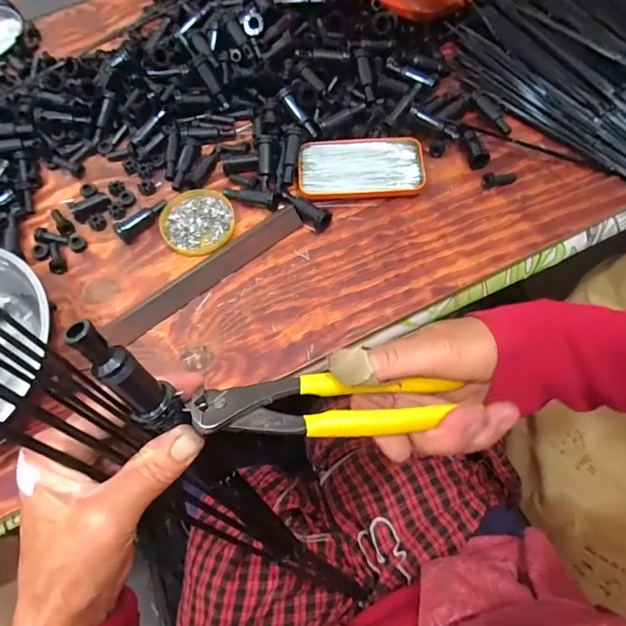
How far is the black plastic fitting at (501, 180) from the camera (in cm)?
51.7
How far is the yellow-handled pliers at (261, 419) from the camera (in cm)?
25.1
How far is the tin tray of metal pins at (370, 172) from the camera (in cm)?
52.3
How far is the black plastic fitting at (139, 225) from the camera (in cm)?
51.6
